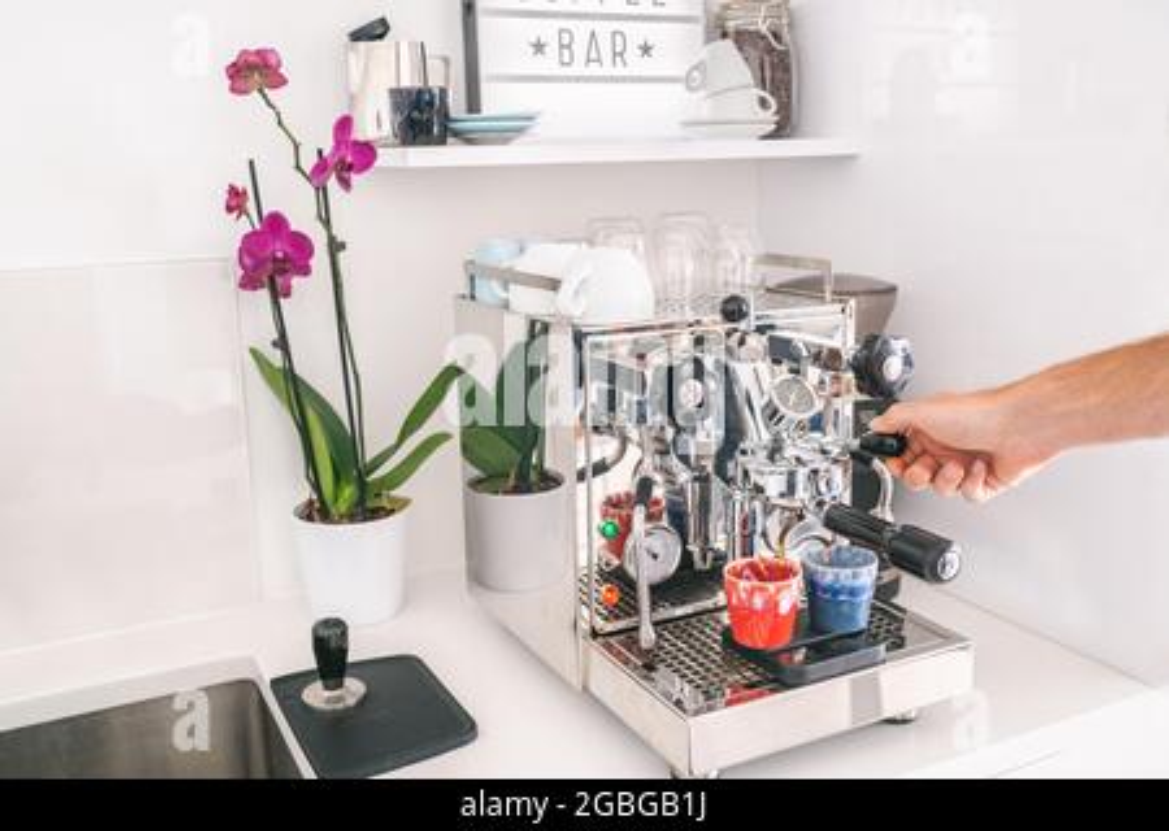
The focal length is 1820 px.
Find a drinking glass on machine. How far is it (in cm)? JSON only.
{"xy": [684, 258], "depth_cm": 163.2}
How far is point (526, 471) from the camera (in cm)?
158.7
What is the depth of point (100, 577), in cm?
167.0
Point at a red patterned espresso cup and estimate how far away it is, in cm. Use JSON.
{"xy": [762, 601], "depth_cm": 140.0}
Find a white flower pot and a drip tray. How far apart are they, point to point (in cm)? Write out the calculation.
White flower pot: pixel (354, 567), depth ≈ 166.6 cm
Drip tray: pixel (739, 676), depth ≈ 141.0 cm
Gap across the image ≈ 33.6 cm
Depth gap = 166.6 − 141.0 = 25.6 cm
Distance = √(gap across the image² + depth gap²) = √(33.6² + 25.6²) = 42.2 cm
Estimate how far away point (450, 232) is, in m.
1.79
